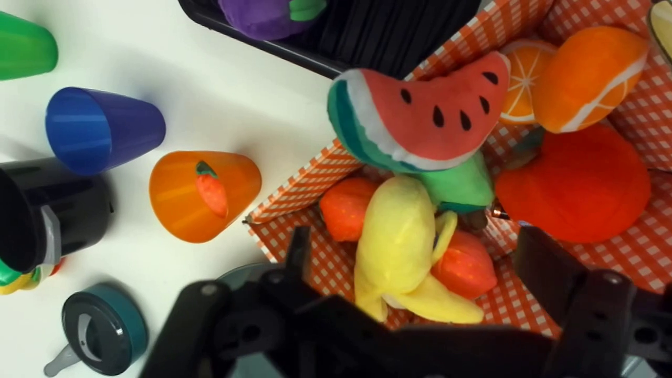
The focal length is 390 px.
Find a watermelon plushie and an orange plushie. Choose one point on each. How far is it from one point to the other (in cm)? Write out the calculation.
Watermelon plushie: at (436, 112), depth ≈ 18.8 cm
Orange plushie: at (588, 79), depth ≈ 20.1 cm
Offset in the image plane ≈ 8.5 cm
Depth offset = 20.1 - 18.8 = 1.3 cm
Straight-line distance = √(offset in the image plane² + depth offset²) = √(8.5² + 1.3²) = 8.6 cm
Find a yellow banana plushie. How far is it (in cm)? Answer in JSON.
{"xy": [396, 238], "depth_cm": 25.4}
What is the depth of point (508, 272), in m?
0.30
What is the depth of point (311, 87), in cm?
34.6
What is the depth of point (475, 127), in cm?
20.5
